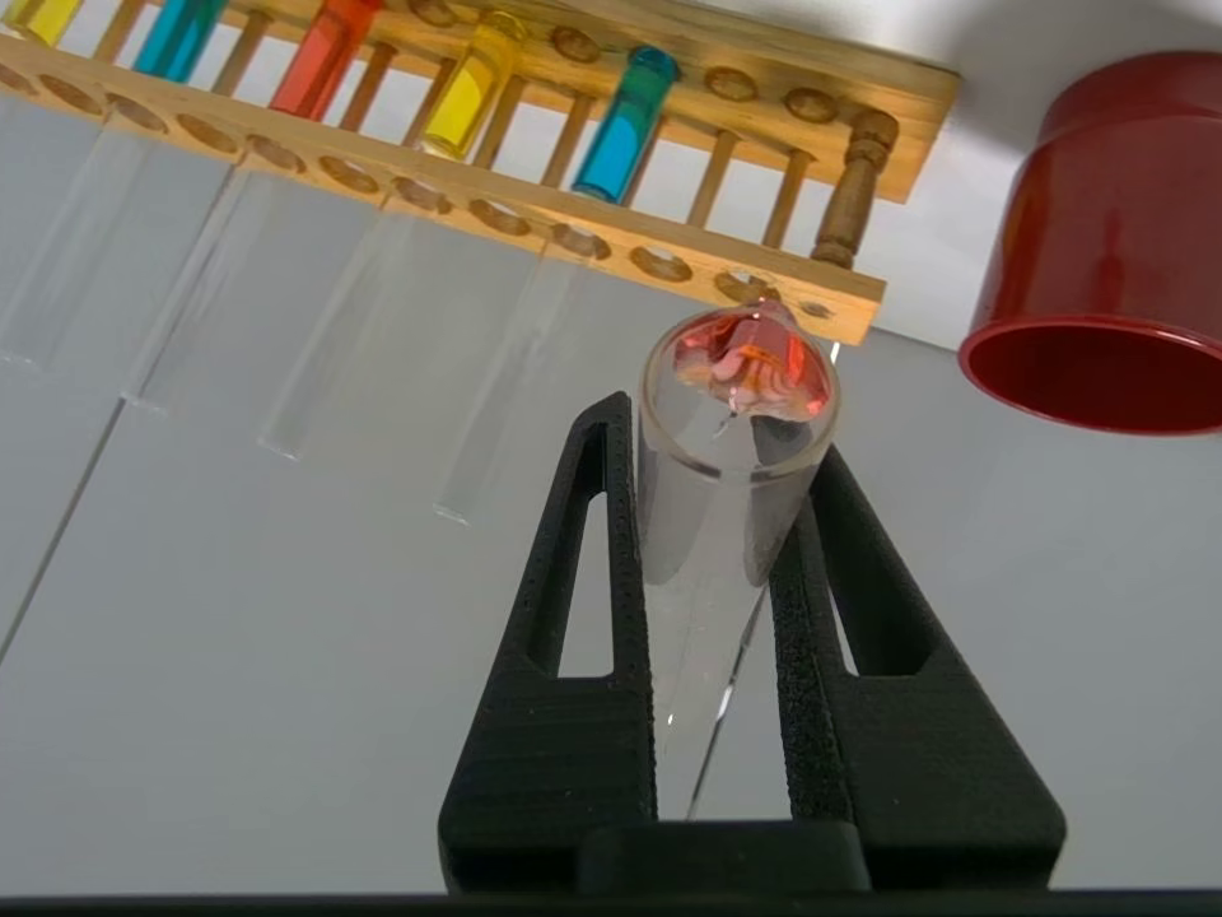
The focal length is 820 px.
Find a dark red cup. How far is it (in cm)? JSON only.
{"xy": [1138, 241], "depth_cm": 21.3}
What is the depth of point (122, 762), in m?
0.460
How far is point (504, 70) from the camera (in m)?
0.305
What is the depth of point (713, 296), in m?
0.282
